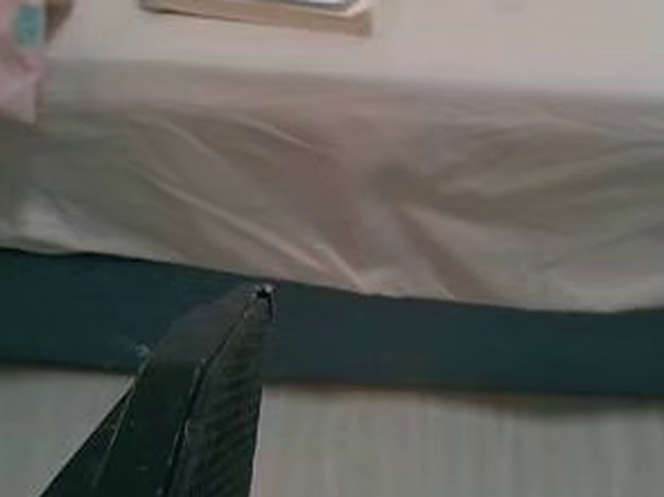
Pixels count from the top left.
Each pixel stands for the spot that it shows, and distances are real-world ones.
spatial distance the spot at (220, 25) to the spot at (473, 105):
22 cm
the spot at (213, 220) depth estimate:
83 cm
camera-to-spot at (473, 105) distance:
74 cm
